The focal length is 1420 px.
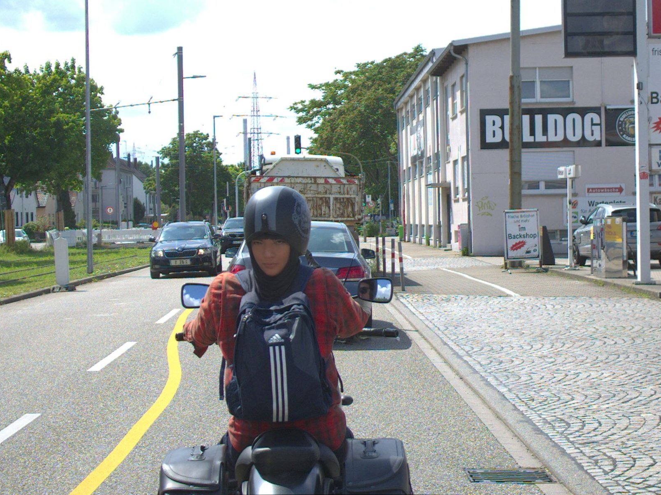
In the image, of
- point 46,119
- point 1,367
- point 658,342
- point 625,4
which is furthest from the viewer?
point 46,119

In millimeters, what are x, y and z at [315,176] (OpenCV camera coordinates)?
(-366, -1764, 35561)

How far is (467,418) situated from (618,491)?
319cm

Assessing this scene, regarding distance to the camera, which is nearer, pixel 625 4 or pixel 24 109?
pixel 625 4

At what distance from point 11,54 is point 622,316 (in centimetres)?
4419

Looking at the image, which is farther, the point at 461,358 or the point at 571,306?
the point at 571,306

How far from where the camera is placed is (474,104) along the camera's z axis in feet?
172

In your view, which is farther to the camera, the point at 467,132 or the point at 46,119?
the point at 46,119

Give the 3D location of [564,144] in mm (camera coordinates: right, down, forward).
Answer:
(8179, -3596, 49550)

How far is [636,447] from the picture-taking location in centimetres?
936

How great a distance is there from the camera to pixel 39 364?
49.2 ft

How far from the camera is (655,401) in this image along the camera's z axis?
11195mm

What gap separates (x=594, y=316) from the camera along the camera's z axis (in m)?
20.1

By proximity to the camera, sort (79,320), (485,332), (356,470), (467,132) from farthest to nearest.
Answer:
(467,132)
(79,320)
(485,332)
(356,470)

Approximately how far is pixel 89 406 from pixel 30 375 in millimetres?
2549

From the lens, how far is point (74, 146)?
246 ft

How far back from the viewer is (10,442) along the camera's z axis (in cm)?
971

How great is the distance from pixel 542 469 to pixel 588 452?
1.27ft

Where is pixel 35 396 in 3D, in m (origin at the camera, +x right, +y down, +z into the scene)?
(-2.54, 1.27, 12.19)

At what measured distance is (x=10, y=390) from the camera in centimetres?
1279

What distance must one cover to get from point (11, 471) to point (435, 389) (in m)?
5.12

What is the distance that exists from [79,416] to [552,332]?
27.0 feet

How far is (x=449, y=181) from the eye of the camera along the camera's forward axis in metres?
63.4
